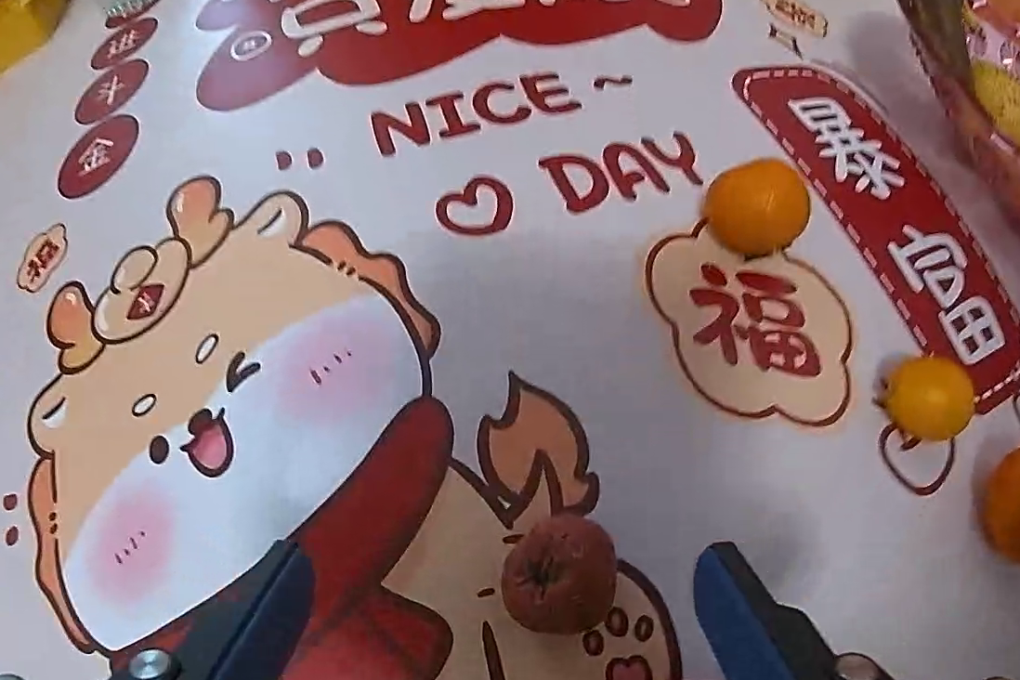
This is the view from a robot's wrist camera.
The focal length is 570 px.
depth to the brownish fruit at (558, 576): 13.7 cm.
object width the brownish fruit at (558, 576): 3.0 cm.
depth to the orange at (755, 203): 17.6 cm.
